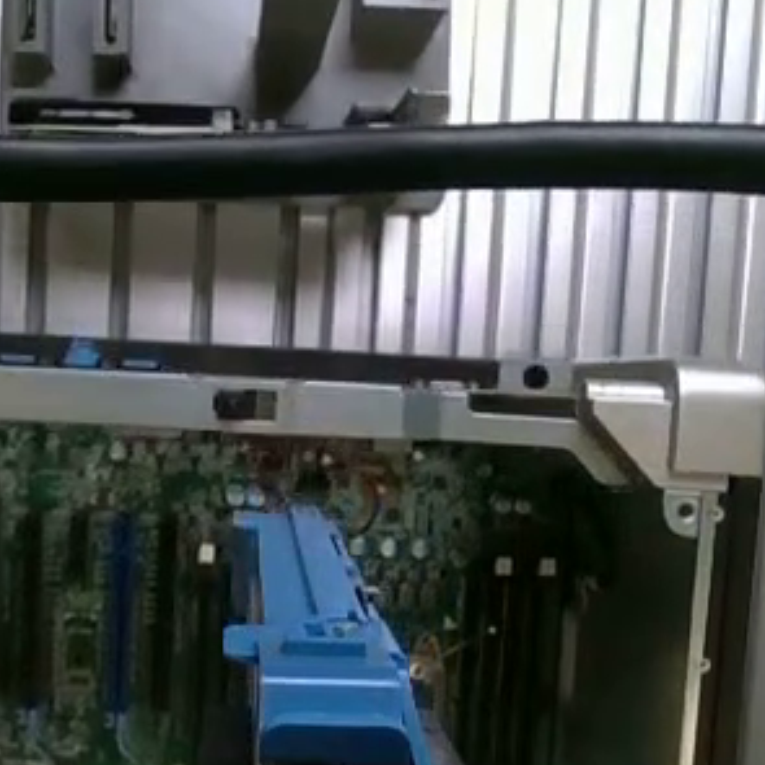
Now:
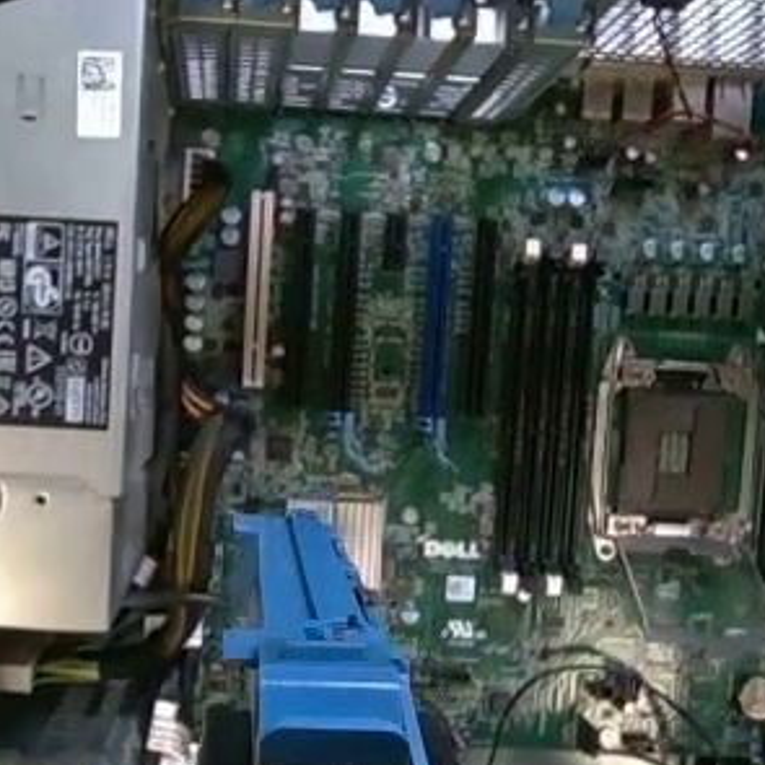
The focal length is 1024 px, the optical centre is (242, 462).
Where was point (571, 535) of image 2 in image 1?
out of view
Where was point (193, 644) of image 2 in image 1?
out of view
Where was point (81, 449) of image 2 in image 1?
out of view
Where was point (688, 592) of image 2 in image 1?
out of view
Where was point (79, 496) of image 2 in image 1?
out of view
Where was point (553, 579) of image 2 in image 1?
out of view
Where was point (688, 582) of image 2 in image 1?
out of view
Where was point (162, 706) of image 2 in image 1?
out of view
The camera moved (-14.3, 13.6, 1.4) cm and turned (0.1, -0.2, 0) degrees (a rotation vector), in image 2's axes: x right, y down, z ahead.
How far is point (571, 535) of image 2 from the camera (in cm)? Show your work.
Match in image 1: out of view, so can't triangulate
Depth ≈ 47.4 cm
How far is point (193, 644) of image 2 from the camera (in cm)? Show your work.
Match in image 1: out of view, so can't triangulate
Depth ≈ 42.4 cm
